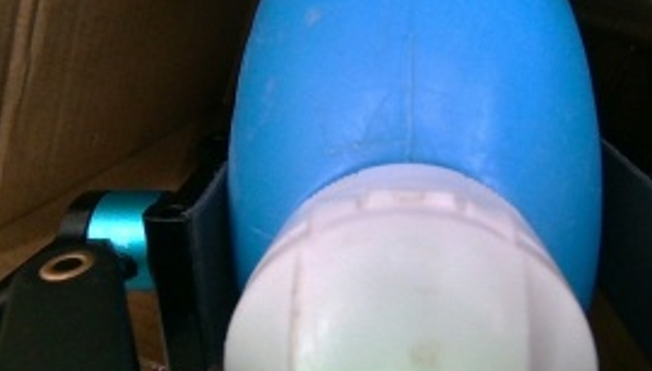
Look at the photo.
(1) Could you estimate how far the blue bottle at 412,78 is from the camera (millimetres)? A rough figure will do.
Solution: 66 millimetres.
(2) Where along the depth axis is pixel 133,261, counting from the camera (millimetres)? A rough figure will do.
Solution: 78 millimetres.
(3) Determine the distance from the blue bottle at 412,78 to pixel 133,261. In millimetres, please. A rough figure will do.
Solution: 47 millimetres.
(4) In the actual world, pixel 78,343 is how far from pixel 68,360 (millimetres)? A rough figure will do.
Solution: 2 millimetres.
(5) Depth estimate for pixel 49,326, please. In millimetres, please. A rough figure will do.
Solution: 60 millimetres.
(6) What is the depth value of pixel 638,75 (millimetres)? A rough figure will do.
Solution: 189 millimetres.
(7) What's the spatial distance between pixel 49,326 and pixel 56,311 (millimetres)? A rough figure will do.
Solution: 2 millimetres.
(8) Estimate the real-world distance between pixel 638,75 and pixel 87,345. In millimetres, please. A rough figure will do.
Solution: 204 millimetres.
